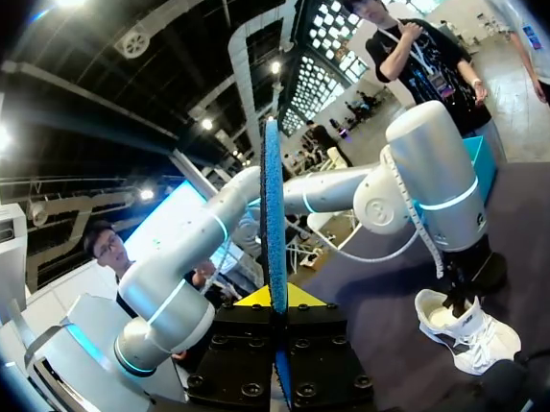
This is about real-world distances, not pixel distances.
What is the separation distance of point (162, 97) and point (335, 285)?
5.246 metres

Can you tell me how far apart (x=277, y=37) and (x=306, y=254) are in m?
5.996

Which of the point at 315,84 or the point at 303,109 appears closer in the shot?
the point at 315,84

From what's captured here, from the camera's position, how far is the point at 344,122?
6.543 metres

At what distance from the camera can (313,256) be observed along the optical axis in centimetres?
275.7

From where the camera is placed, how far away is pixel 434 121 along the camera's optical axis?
15.2 cm

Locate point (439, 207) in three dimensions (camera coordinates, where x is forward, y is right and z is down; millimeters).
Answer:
(181, 193, 1)

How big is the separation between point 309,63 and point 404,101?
11.641 feet

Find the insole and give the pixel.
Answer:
(274,195)

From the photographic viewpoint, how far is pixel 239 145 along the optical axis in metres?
7.385

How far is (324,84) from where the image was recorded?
240.09 inches

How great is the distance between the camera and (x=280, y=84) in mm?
6555

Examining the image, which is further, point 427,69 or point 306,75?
point 306,75

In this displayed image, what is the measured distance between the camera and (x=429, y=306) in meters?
0.294

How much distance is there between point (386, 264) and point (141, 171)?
665.3 centimetres

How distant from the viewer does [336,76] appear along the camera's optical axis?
5.786 meters

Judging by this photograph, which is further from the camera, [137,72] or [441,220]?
[137,72]

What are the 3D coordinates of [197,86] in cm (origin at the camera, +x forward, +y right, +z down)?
(442.4, -208.8, -317.0)
